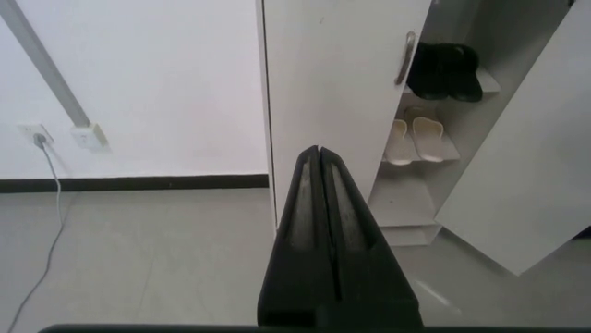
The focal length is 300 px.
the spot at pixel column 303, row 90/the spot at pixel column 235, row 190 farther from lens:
the spot at pixel column 235, row 190
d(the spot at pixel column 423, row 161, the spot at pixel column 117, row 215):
123 centimeters
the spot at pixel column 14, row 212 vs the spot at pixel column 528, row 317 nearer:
the spot at pixel column 528, row 317
